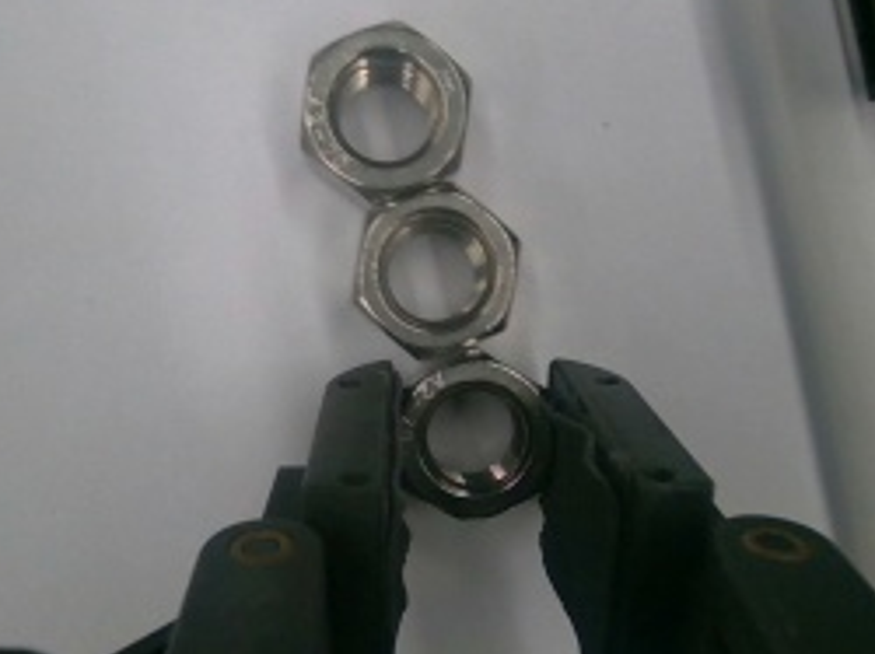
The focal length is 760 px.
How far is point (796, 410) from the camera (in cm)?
11.4
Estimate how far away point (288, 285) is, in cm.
10.9
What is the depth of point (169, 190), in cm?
10.7
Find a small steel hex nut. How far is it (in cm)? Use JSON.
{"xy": [474, 491], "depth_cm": 8.7}
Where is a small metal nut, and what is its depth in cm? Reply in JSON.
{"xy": [383, 54], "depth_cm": 9.8}
